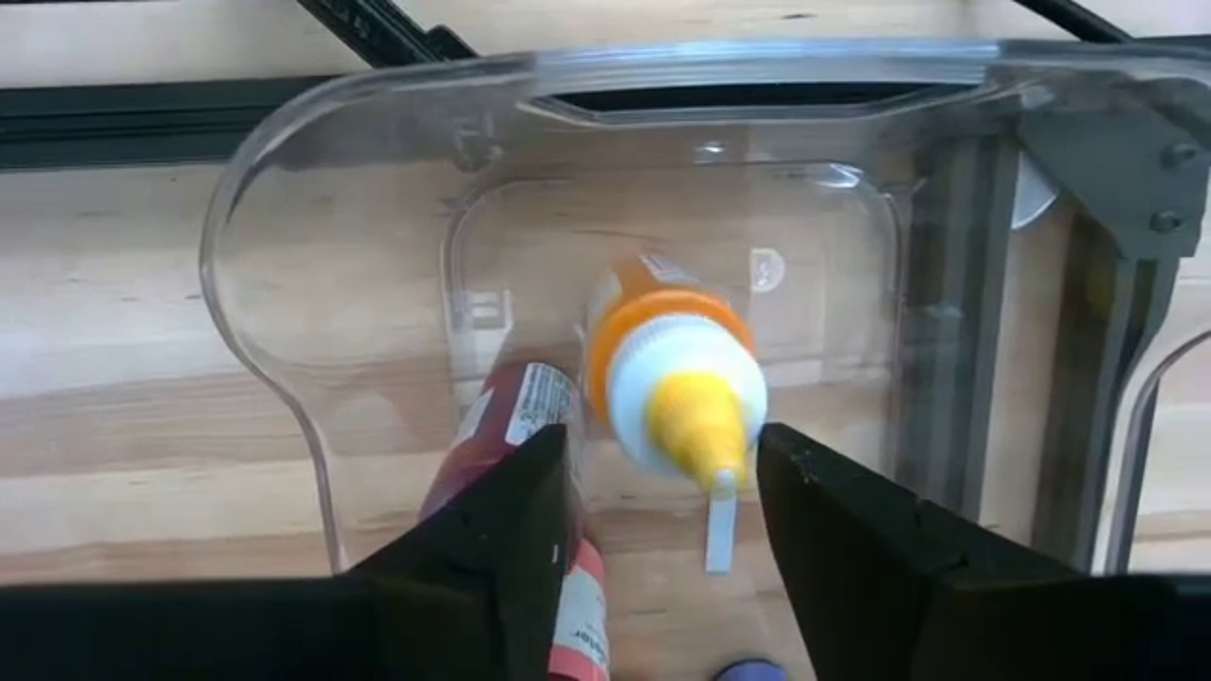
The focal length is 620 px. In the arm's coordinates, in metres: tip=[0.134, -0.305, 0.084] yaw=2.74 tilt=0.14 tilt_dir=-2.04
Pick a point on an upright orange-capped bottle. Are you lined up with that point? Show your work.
Upright orange-capped bottle: at (674, 386)
Where the gripper would land: (676, 446)
Error right in the image ~ -0.001 m
Error up in the image ~ 0.014 m
Image right, in the arm's axes = (cos(yaw), sin(yaw)) = (cos(2.74), sin(2.74)) = (-0.920, 0.391)
Image up, in the arm's axes = (-sin(yaw), cos(yaw)) = (-0.391, -0.920)
Move = error right * image right + error up * image up = -0.001 * (-0.920, 0.391) + 0.014 * (-0.391, -0.920) = (-0.005, -0.013) m
Target = tip + move = (0.134, -0.305) + (-0.005, -0.013) = (0.129, -0.318) m
Length of the move = sqrt((-0.005)**2 + (-0.013)**2) = 0.014 m
Lined up (within 0.02 m)? 0.014 < 0.02, so yes
